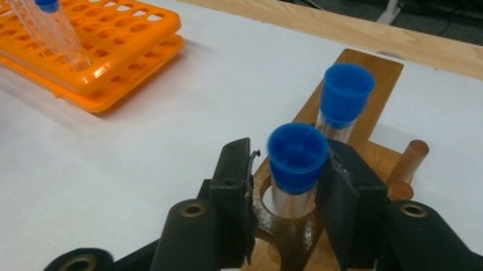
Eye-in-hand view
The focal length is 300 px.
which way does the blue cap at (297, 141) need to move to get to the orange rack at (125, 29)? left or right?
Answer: left
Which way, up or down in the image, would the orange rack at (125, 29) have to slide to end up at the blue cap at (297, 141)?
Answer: down
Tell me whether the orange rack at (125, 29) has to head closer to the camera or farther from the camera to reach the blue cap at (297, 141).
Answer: closer
